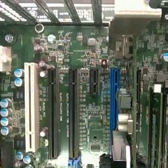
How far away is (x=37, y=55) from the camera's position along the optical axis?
0.23 metres

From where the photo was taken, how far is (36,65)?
22.0 cm

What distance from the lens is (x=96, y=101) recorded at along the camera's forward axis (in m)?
0.22

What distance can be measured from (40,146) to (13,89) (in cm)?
6.3

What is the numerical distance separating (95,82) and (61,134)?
64 mm

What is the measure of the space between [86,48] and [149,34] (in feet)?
0.21

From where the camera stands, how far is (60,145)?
8.89 inches

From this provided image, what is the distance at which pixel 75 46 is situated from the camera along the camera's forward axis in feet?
0.73

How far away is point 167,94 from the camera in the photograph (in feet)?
0.69

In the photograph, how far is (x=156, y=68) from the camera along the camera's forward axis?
0.22 meters

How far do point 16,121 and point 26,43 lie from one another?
3.09 inches

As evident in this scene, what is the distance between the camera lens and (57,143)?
0.23m

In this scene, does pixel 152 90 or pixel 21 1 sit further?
pixel 152 90

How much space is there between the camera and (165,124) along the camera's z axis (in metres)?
0.21

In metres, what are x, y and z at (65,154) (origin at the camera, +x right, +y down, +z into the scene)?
(-0.019, 0.073, 0.226)

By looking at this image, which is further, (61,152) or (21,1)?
(61,152)

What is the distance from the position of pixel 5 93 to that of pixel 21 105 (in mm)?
19

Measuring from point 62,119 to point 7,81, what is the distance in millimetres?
67

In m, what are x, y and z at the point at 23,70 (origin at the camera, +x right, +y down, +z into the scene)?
(-0.059, -0.013, 0.227)

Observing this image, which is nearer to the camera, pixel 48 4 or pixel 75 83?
pixel 48 4

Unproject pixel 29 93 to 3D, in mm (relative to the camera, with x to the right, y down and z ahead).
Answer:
(-52, 9, 218)
